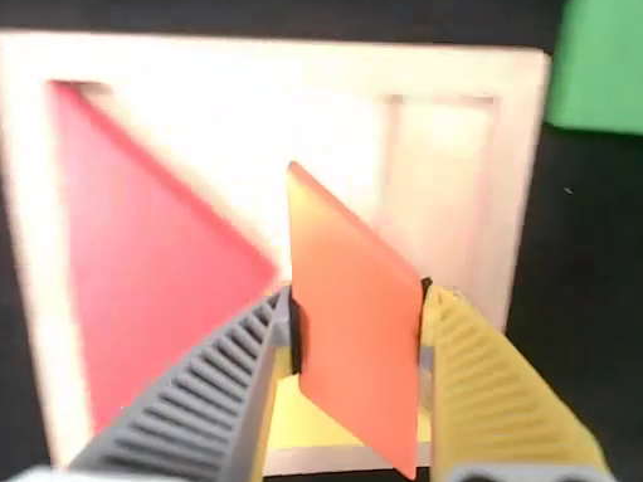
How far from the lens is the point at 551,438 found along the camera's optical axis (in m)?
0.085

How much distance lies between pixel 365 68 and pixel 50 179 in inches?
3.07

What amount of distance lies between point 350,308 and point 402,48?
0.062 m

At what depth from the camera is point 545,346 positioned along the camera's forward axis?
0.543 ft

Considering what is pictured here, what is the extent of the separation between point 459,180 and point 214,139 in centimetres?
6.1

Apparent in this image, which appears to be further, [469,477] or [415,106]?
[415,106]

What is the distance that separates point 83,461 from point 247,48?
3.52 inches

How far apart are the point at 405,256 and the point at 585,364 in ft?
0.220

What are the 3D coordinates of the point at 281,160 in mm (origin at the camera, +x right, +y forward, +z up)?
(-10, 139, 20)

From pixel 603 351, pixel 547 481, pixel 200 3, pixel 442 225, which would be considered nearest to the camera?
pixel 547 481

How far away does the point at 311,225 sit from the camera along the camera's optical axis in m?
0.123

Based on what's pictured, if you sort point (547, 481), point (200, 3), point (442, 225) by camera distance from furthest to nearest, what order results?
point (442, 225)
point (200, 3)
point (547, 481)

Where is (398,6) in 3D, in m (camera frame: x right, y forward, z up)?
(0.018, 0.129, 0.054)

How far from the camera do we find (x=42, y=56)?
0.126 m

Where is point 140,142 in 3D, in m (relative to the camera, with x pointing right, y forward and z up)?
(-0.042, 0.135, 0.023)

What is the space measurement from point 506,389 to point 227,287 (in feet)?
0.252

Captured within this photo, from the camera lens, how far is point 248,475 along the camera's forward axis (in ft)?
0.298

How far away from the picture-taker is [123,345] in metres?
0.152

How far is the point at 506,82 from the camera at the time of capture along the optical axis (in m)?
0.133

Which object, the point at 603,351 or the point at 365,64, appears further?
the point at 603,351

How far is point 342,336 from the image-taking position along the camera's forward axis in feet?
0.432

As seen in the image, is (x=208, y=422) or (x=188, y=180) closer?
(x=208, y=422)

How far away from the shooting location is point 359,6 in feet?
0.423
